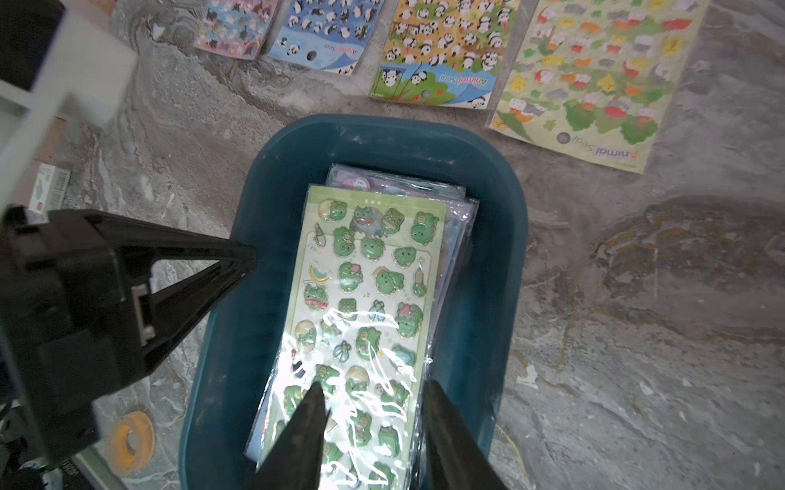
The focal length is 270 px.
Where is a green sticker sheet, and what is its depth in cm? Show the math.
Pixel: (358, 315)
Edge pixels: (284, 330), (426, 351)
Span in the image = √((426 - 284)² + (351 - 330)²) = 144 px
Physical span ≈ 9.5 cm
Distance = focal length × physical span / span in the image = 270 × 9.5 / 144 = 17.8 cm
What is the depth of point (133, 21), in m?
0.346
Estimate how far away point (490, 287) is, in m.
0.165
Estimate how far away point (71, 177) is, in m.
0.345
